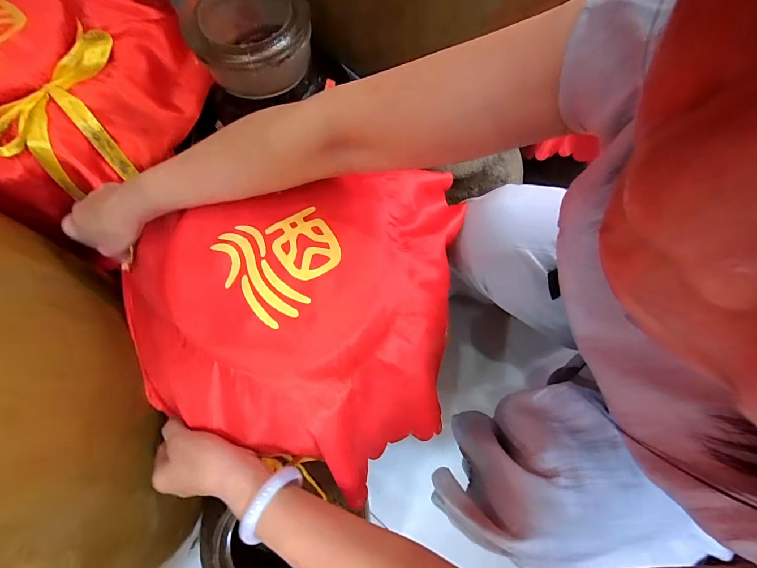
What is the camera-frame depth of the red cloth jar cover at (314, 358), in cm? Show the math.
Edges: (125, 313), (448, 313)
Physical size across the view ≈ 32.2 cm
Size in the image = 448 - 125 = 323 px
Focal length ≈ 360 px
Distance from the camera = focal length × physical size / size in the image = 360 × 32.2 / 323 = 35.9 cm
